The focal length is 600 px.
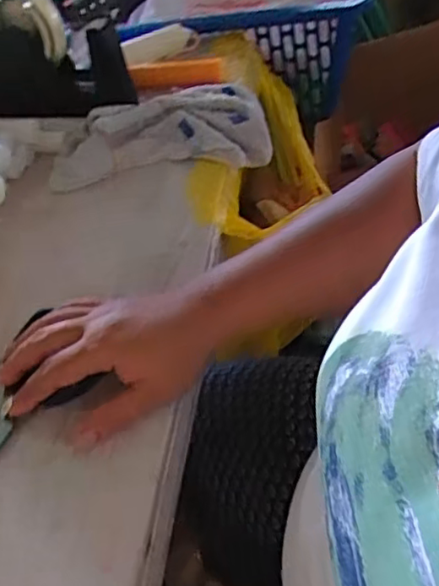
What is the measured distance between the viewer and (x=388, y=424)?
0.797ft

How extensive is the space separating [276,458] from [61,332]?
24.6 centimetres

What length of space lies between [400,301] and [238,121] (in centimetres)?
36.5

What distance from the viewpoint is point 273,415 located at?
555mm

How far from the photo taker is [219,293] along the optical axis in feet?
1.325

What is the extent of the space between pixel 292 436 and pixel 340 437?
0.268 m

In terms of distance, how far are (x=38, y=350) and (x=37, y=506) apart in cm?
9.7

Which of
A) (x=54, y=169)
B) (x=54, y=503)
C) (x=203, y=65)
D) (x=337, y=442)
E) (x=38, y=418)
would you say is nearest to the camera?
(x=337, y=442)

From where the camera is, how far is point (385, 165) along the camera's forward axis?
432mm

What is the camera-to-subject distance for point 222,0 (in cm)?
86.1

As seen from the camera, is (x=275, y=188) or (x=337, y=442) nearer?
(x=337, y=442)

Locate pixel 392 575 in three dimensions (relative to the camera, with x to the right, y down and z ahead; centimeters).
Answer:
(6.4, 10.4, 21.9)

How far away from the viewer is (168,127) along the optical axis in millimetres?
586

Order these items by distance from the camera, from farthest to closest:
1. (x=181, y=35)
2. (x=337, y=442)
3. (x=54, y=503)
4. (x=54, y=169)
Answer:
(x=181, y=35) → (x=54, y=169) → (x=54, y=503) → (x=337, y=442)

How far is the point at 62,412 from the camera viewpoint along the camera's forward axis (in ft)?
1.288

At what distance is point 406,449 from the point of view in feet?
0.756

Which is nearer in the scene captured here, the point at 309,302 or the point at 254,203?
the point at 309,302

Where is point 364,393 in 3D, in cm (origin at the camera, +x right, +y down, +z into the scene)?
(6.3, 4.4, 26.1)

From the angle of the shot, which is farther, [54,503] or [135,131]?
[135,131]

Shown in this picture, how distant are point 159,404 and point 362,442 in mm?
161

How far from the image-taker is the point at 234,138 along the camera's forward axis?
580 millimetres

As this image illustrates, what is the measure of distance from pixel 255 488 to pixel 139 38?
0.518m

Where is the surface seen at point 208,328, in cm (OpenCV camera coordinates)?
(-0.8, 2.3, 39.2)
